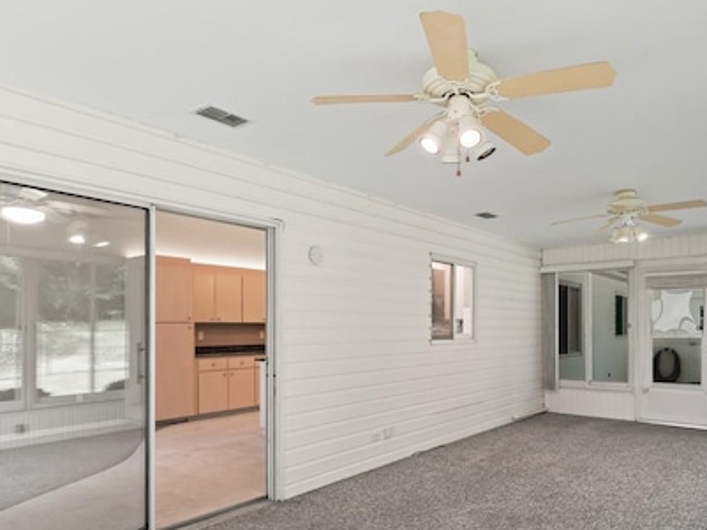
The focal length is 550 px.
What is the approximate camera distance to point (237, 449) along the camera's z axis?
5943mm

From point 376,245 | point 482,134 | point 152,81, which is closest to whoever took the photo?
point 482,134

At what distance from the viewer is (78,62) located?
9.61 ft

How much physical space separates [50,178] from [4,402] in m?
1.21

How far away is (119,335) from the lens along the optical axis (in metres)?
3.48

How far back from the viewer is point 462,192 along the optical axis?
199 inches

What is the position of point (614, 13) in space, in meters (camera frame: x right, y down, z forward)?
(1.06, -1.00, 2.20)

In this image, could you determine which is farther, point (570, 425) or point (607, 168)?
point (570, 425)

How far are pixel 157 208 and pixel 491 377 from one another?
4661 mm

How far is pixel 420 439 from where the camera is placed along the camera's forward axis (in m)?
5.57

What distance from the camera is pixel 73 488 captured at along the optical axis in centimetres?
321

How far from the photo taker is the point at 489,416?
669 centimetres

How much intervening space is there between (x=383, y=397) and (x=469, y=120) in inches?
131

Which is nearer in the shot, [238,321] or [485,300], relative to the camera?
[485,300]

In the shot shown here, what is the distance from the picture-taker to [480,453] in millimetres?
5409

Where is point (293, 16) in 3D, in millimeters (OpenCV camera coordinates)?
(-223, -996, 2401)

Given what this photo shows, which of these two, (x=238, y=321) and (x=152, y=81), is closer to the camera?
(x=152, y=81)

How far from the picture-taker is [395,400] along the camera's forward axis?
5318mm

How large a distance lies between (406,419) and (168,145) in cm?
332

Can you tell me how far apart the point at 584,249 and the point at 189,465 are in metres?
5.98

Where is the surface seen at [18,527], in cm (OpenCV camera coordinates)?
(-175, 140, 300)

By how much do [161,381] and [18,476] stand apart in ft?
15.3

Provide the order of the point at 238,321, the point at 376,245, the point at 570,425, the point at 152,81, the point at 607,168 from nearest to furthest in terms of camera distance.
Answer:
1. the point at 152,81
2. the point at 607,168
3. the point at 376,245
4. the point at 570,425
5. the point at 238,321
